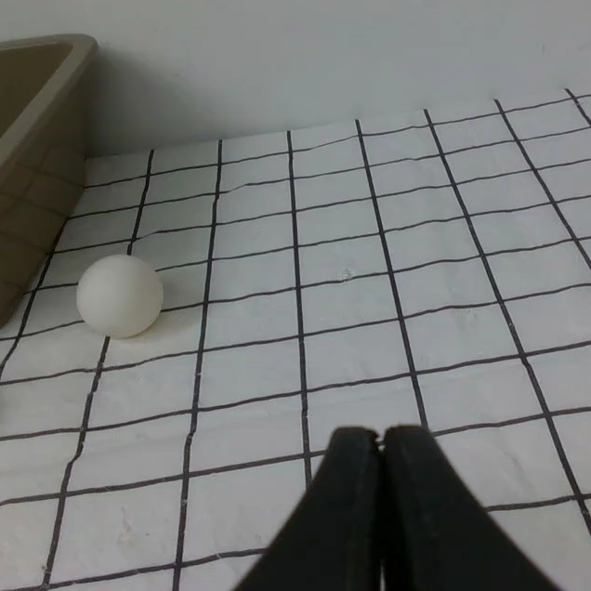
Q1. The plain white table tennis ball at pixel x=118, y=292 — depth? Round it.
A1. 0.40 m.

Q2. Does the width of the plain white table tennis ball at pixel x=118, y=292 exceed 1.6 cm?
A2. Yes.

